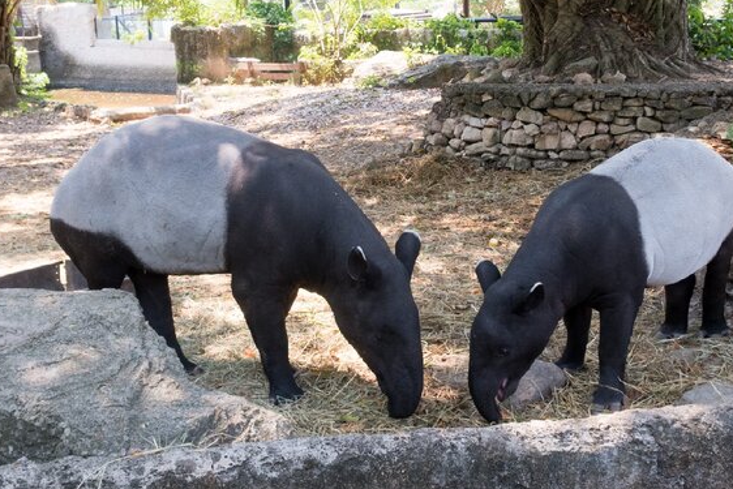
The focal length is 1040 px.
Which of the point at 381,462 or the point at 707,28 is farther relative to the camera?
the point at 707,28

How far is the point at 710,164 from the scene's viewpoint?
5.14 m

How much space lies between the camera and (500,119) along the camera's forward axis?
32.3 feet

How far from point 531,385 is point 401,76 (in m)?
12.6

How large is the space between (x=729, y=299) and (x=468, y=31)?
13619 mm

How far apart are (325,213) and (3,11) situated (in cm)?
1518

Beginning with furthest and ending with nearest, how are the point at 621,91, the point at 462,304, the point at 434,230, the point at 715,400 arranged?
the point at 621,91, the point at 434,230, the point at 462,304, the point at 715,400

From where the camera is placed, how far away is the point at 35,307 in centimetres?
403

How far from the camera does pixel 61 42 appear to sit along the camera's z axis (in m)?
25.9

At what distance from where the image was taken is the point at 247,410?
331 cm

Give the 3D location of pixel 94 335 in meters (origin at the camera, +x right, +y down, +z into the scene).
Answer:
(-0.99, 0.33, 3.79)

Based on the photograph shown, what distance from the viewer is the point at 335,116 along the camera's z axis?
13.8m

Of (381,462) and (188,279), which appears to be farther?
(188,279)

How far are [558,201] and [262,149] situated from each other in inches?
53.4

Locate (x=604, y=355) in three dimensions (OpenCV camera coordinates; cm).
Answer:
(106, 49, 470)

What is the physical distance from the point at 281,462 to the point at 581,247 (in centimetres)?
241

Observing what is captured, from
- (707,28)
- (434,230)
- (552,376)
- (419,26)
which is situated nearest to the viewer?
(552,376)

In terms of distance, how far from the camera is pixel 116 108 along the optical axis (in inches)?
675

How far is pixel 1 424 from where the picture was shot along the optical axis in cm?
324

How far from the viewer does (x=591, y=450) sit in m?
2.48

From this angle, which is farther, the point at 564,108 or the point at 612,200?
the point at 564,108

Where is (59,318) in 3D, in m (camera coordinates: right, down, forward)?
(-1.16, 0.28, 3.92)

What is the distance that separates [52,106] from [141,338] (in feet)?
47.8
